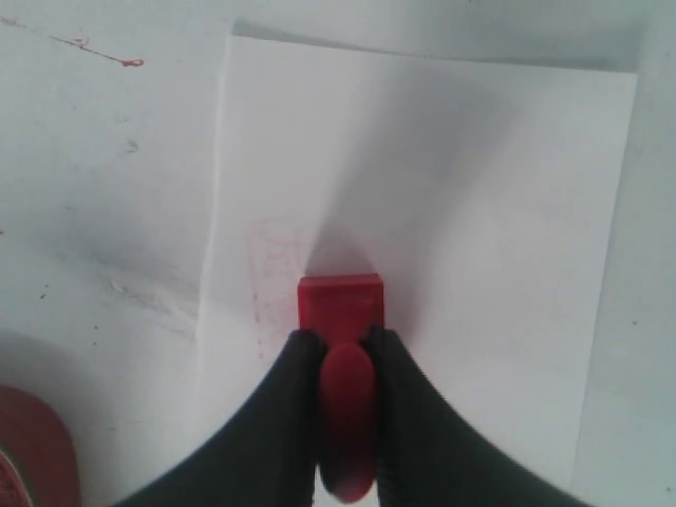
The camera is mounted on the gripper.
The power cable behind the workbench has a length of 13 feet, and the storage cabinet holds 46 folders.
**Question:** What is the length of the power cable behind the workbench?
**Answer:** 13 feet

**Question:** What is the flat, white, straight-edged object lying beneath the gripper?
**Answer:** It is a sheet of white paper.

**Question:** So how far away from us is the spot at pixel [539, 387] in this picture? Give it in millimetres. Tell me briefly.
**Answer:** The spot at pixel [539, 387] sits about 142 mm away.

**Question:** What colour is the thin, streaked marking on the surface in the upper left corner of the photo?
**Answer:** Red

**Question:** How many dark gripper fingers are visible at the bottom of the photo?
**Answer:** There are two dark gripper fingers visible.

